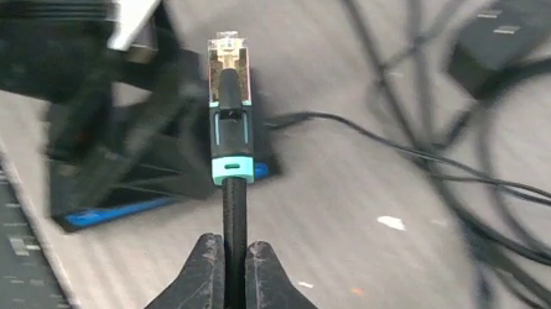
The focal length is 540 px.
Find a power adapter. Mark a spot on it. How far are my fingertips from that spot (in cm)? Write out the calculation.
Where the fingertips would meet: pixel (237, 250), depth ≈ 14.9 cm
Power adapter: pixel (515, 24), depth ≈ 29.6 cm
Forward = object depth - fingertip depth = 29.6 - 14.9 = 14.7 cm
Right of the fingertips ≈ 15.2 cm
Down from the fingertips ≈ -10.8 cm
Straight-line distance = √(forward² + right² + down²) = √(14.7² + 15.2² + (-10.8)²) = 23.7 cm
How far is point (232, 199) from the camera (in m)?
0.138
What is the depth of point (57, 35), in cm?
21.2
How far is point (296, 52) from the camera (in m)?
0.357
